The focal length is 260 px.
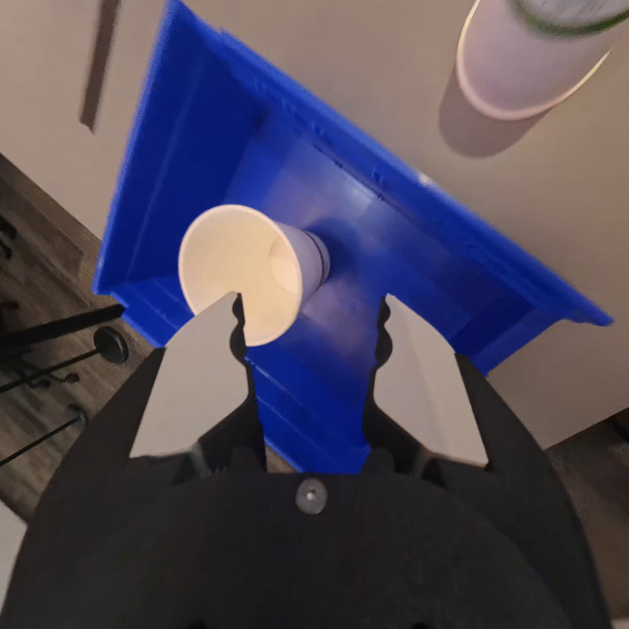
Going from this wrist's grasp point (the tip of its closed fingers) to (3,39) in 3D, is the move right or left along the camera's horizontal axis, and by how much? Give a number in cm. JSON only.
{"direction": "left", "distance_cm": 35.5}

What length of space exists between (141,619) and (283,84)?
190 millimetres

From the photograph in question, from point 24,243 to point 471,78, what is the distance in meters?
2.313

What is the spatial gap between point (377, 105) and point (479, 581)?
0.889 feet

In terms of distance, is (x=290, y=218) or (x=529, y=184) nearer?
(x=529, y=184)

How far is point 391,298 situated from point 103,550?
11.3 centimetres

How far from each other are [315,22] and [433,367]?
27.9cm

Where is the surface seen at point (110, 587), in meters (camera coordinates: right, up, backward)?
(-0.030, -0.040, -0.039)

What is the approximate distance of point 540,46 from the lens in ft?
0.426

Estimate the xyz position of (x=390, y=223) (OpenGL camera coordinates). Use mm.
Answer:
(66, 80, -231)

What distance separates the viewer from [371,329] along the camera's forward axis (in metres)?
0.264

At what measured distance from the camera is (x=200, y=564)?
41 mm

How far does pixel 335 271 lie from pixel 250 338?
11.9 centimetres

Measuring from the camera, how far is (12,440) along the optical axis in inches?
99.89

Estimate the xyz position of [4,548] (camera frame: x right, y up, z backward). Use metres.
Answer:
(-3.334, -2.523, -2.840)

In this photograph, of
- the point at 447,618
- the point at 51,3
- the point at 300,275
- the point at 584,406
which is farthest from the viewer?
the point at 51,3

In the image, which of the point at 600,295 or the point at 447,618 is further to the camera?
the point at 600,295

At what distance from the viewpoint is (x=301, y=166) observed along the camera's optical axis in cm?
24.0

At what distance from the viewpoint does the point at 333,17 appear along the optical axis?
204 mm

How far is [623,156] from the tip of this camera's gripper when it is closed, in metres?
0.232

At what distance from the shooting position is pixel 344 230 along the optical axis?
0.804 ft

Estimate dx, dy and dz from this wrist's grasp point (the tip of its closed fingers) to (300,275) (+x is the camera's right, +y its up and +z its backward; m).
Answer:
(-0.007, 0.013, -0.010)

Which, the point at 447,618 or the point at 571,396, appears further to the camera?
the point at 571,396

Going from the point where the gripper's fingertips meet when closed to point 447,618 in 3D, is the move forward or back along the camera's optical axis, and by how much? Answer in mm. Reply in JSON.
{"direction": "back", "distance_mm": 107}

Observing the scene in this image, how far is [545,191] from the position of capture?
195 mm

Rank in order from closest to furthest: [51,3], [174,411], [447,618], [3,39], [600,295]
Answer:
[447,618] < [174,411] < [600,295] < [51,3] < [3,39]

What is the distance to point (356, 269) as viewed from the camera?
0.825 feet
